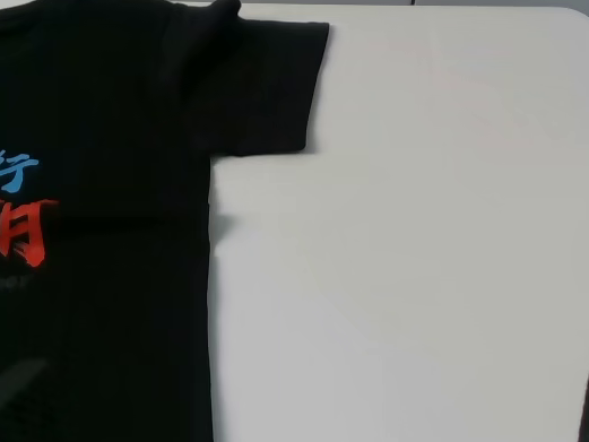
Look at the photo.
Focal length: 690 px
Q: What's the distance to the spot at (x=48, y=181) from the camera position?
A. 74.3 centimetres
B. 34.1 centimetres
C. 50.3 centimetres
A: C
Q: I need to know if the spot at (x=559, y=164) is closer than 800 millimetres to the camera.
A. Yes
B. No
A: A
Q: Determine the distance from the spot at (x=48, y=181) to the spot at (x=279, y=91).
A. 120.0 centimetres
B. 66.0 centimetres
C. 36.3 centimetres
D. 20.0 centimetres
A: D
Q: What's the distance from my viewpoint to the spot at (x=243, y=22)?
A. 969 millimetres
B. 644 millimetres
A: B
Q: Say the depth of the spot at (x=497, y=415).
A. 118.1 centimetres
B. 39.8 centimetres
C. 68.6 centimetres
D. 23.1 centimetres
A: B
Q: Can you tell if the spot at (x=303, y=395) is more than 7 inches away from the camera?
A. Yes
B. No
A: A
